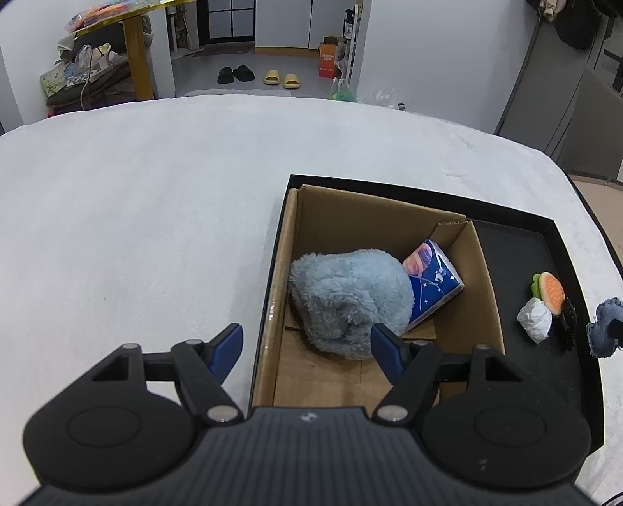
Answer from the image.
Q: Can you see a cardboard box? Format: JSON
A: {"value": true}
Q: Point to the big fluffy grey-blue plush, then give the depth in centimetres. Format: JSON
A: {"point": [347, 300], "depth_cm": 17.8}
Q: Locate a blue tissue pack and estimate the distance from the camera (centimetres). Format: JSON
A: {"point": [436, 284], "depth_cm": 21.0}
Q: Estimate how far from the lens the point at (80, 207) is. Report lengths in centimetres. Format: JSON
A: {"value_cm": 33.2}
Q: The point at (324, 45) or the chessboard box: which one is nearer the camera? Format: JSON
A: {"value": null}
